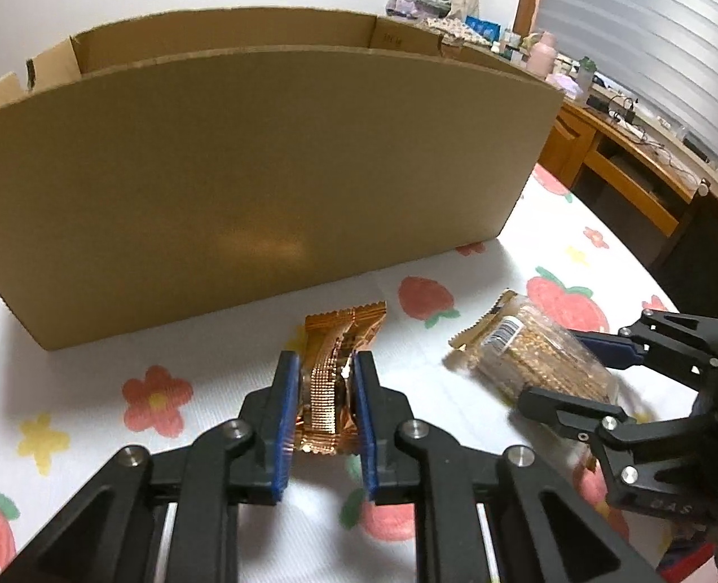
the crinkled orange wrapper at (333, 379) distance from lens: 4.7 inches
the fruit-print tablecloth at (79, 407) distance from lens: 4.5 inches
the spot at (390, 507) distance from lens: 4.7 inches
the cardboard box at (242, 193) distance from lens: 4.7 inches
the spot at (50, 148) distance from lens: 2.6 inches
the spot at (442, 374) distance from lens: 6.6 inches
